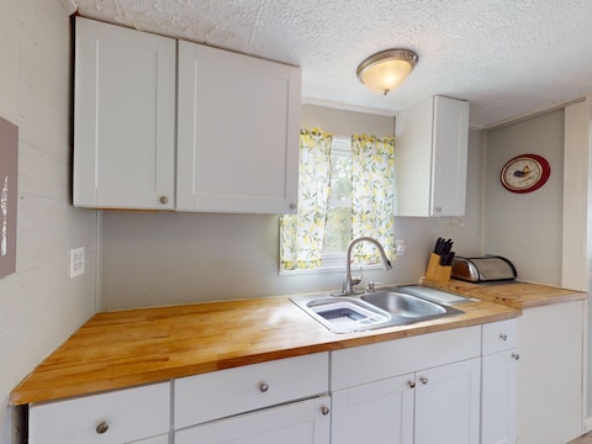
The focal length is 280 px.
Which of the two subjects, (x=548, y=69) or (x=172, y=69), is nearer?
(x=172, y=69)

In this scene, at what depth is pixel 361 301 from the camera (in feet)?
5.53

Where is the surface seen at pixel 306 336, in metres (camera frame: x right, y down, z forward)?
(0.03, 0.46, 1.14)

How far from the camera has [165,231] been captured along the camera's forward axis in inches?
56.0

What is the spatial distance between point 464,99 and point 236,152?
153cm

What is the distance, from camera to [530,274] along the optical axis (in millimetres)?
2177

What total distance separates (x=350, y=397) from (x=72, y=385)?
98cm

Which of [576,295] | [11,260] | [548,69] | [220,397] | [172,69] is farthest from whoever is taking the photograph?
[576,295]

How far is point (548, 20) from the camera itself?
116 cm

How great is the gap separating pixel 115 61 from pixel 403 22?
3.77 feet

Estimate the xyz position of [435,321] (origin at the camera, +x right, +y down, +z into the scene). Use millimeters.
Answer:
(639, 464, 1360)

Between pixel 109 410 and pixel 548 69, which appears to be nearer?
pixel 109 410

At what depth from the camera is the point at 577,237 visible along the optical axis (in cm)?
191

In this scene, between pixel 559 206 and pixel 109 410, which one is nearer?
pixel 109 410

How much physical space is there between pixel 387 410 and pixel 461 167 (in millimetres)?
1491

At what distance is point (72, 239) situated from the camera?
101 centimetres

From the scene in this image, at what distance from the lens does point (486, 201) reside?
96.5 inches

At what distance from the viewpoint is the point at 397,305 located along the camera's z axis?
183cm

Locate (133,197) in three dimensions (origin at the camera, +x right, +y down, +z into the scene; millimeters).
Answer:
(-666, -98, 1071)

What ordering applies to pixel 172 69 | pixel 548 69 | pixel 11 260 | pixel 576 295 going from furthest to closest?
1. pixel 576 295
2. pixel 548 69
3. pixel 172 69
4. pixel 11 260

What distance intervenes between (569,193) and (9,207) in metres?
2.80

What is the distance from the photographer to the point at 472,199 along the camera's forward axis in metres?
2.43

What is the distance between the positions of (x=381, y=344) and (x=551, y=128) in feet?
6.54
